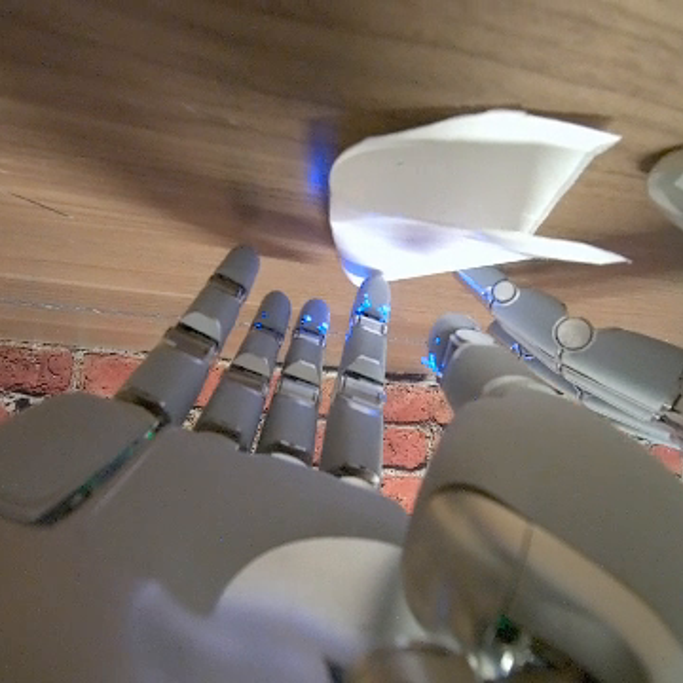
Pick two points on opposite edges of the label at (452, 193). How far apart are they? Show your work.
Actual span: about 7.4 cm
Edges: (329, 203), (571, 185)
Span in the image = sqrt((571 - 329)^2 + (203 - 185)^2) = 243 px
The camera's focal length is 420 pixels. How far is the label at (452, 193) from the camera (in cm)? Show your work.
Depth = focal length * actual span / span in the image = 420 * 7.4 / 243 = 12.8 cm
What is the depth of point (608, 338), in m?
0.170
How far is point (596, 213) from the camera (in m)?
0.147
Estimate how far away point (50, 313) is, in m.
0.375
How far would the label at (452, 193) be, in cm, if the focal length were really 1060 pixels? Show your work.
Depth = focal length * actual span / span in the image = 1060 * 7.4 / 243 = 32.3 cm
